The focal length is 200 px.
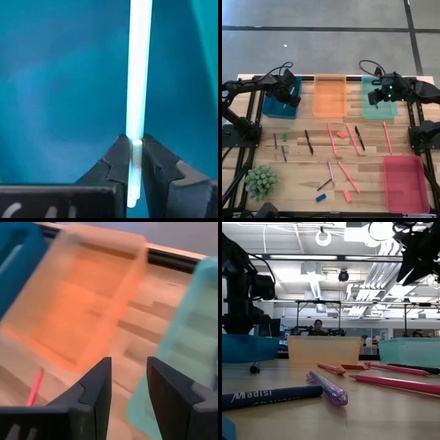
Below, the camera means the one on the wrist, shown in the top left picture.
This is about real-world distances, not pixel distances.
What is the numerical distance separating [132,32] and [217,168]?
113 millimetres

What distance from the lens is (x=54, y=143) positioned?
14.2cm

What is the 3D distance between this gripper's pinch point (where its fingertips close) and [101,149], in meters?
0.039

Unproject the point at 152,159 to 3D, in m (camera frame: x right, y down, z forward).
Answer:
(0.017, 0.020, 0.076)

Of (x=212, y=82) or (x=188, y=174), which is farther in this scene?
(x=212, y=82)

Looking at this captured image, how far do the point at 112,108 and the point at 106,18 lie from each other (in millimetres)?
58

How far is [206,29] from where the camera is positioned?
0.120 m

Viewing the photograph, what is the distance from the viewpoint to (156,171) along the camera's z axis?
7.0 cm

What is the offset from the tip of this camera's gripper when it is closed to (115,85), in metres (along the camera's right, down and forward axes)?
(-0.011, -0.036, 0.023)

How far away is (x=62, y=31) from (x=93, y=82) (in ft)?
0.124

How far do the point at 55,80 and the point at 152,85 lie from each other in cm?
6.5

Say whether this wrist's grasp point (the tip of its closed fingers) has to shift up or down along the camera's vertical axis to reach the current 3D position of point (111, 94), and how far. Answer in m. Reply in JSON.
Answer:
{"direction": "up", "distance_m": 0.030}

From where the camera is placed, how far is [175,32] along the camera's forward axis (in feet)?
0.402

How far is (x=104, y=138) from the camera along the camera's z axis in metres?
0.139

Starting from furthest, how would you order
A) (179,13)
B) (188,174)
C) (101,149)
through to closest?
(101,149) > (179,13) > (188,174)

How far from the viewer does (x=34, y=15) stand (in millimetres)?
127

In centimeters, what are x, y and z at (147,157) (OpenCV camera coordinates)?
(1.6, 2.0, 8.2)

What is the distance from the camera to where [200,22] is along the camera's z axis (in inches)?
4.71

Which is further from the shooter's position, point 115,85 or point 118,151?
point 115,85

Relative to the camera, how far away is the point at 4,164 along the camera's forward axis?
0.148 metres

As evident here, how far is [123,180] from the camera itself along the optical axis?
0.198 feet

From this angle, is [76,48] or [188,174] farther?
[76,48]

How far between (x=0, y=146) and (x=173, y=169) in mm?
129

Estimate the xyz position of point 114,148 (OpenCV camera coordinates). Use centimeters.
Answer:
(0.2, 1.7, 8.6)

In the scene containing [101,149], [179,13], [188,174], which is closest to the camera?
[188,174]

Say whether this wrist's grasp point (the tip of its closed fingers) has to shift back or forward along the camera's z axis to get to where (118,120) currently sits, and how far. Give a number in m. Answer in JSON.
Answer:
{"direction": "forward", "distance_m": 0.027}
